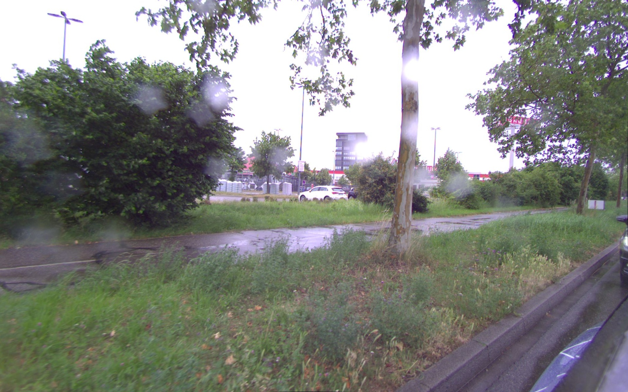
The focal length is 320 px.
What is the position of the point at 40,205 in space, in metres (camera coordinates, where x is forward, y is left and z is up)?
(7.82, 6.49, -0.31)

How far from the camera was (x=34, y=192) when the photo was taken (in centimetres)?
759

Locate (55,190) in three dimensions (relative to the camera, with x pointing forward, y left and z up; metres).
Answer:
(8.22, 6.43, 0.03)

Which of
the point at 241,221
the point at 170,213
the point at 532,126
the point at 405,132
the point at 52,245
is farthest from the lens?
the point at 532,126

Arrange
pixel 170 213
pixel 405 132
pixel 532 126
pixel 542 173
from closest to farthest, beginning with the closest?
pixel 405 132 → pixel 170 213 → pixel 532 126 → pixel 542 173

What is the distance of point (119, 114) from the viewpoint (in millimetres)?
8866

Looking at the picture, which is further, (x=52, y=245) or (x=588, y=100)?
(x=588, y=100)

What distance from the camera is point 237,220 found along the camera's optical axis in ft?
37.2

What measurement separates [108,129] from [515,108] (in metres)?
18.1

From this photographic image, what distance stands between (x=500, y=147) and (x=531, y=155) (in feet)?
7.91

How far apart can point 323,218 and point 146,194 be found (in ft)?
22.1

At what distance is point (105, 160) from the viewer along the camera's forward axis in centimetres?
811

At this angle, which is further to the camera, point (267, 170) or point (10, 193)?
point (267, 170)

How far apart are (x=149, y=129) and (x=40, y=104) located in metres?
2.42

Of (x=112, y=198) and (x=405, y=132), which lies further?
(x=112, y=198)

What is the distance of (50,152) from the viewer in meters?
7.44

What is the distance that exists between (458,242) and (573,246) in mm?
2569

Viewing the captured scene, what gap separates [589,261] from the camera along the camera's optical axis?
647 cm

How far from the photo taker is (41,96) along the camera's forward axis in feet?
23.6

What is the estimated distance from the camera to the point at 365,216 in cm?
1517

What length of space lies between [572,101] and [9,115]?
1944cm

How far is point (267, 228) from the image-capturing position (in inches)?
426

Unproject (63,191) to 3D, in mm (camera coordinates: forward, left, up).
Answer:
(8122, 6164, 7)
